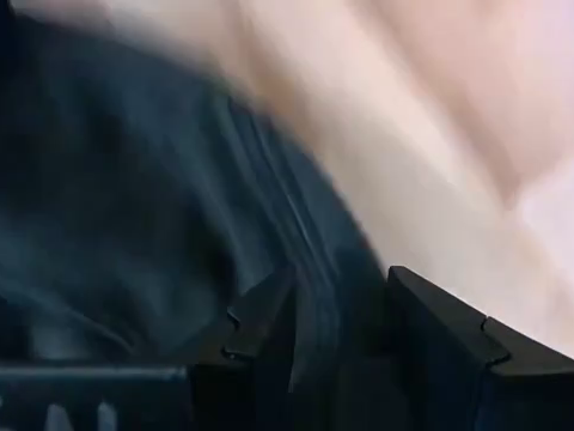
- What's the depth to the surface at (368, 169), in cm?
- I'd estimate 15.5 centimetres.
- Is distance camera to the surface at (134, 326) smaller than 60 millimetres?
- No
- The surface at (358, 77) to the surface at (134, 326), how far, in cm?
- About 13.3 centimetres apart.
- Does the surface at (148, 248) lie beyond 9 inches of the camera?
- No
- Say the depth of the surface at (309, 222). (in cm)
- Maybe 14.1 centimetres.
